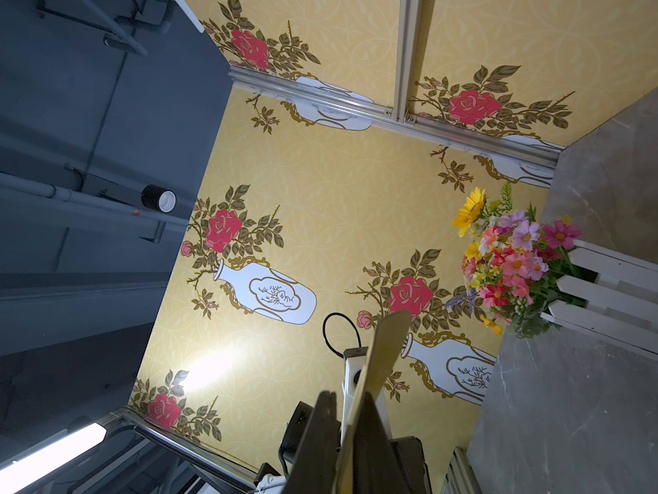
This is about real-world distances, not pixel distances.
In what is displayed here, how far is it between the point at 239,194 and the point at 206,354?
450mm

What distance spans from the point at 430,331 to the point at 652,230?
18.29 inches

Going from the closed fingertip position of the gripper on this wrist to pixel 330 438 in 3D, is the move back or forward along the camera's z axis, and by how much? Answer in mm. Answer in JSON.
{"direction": "back", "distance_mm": 23}

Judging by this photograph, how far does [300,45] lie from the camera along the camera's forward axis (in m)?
0.645

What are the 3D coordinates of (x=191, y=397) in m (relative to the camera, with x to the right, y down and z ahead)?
(-0.406, 0.419, 0.838)

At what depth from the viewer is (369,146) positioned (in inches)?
30.01

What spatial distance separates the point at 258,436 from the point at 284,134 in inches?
31.77

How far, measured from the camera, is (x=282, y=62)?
0.731 meters

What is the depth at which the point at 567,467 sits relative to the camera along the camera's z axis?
33.9cm

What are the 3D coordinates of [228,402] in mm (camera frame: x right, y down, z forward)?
(-291, 421, 814)

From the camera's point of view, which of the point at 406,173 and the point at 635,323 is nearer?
the point at 635,323

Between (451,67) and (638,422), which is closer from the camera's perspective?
(638,422)

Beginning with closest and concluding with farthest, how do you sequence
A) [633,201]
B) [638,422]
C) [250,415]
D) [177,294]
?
1. [638,422]
2. [633,201]
3. [250,415]
4. [177,294]

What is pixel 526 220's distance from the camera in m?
0.304

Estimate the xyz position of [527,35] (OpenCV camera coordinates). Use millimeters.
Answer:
(316, -314, 431)

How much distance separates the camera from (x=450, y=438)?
696 mm

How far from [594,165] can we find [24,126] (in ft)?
8.792

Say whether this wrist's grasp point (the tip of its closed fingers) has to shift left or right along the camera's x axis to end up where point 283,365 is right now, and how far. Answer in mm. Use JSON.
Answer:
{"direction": "left", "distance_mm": 129}

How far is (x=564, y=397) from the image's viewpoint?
1.246 feet

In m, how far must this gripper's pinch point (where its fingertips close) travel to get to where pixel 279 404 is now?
0.789

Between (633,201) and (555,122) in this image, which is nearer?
(633,201)

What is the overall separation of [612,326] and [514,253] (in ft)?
0.429

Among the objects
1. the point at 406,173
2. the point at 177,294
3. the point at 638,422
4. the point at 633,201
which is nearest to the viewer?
the point at 638,422

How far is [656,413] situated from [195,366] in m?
0.939

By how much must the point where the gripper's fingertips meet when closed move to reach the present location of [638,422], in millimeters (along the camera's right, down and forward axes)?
(319, 120, 181)

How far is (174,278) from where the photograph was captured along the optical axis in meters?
0.862

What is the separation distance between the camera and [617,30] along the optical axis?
37.6 centimetres
